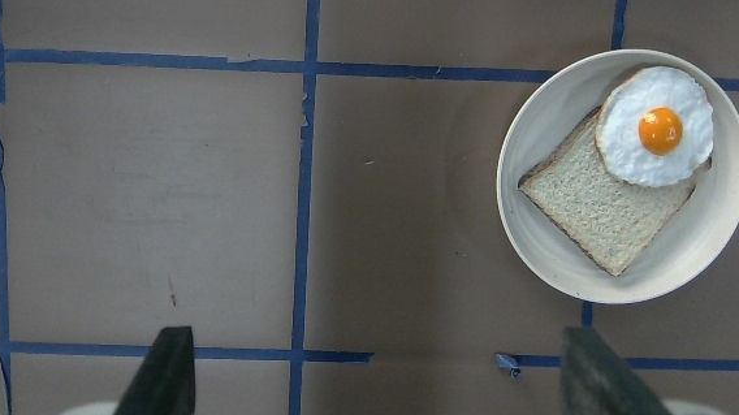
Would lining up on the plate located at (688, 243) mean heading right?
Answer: yes
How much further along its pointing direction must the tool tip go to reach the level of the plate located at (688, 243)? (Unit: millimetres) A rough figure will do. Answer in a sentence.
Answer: The approach-axis offset between the TCP and the plate located at (688, 243) is 324 mm.
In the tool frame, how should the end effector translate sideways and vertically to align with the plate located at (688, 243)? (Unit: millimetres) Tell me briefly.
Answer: Go 279 mm to the right and 75 mm down.
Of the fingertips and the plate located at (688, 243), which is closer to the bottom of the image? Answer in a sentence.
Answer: The fingertips are nearer the bottom of the image than the plate located at (688, 243).
